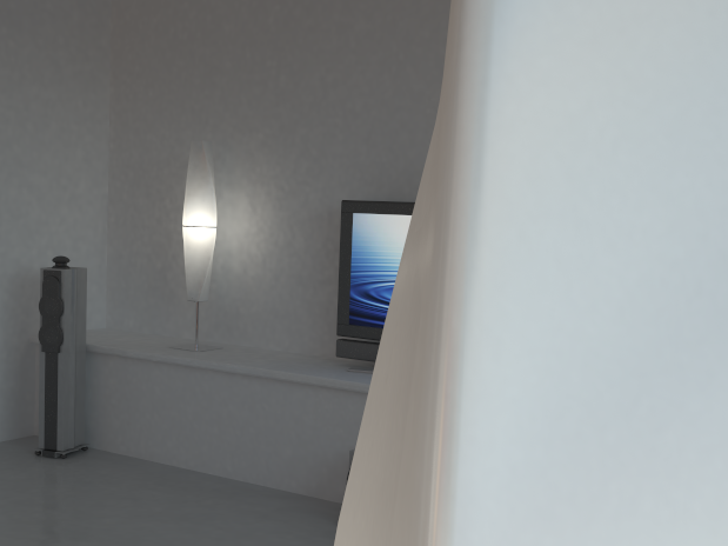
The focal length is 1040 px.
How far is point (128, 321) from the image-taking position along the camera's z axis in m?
6.99

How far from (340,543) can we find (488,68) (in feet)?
0.75

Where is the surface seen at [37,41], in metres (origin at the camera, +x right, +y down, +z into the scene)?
(-2.03, -1.43, 6.49)

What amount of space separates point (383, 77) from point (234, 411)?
80.1 inches

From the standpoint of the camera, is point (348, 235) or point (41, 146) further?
point (41, 146)

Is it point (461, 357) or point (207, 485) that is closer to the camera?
point (461, 357)

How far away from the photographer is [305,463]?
5.49 m

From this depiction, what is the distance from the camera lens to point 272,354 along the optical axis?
20.1 ft

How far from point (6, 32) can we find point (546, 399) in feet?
21.5

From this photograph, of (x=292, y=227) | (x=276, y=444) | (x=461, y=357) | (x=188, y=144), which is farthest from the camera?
(x=188, y=144)

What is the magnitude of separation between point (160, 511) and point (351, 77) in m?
2.62

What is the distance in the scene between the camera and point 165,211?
22.2 feet

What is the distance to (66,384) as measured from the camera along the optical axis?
19.9 ft

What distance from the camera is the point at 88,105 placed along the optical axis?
687 cm

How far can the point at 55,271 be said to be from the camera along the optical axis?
6004 millimetres

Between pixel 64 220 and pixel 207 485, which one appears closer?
pixel 207 485

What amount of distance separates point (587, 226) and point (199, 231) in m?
5.95

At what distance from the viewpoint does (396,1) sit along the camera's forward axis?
5800 mm

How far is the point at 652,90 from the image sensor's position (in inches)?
11.6

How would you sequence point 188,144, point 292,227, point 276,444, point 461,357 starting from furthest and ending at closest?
point 188,144
point 292,227
point 276,444
point 461,357

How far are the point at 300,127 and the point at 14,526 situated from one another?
277 centimetres

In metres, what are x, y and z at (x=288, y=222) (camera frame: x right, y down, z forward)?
(-0.45, -0.30, 6.25)

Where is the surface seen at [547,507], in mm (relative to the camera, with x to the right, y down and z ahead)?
(50, 63, 281)
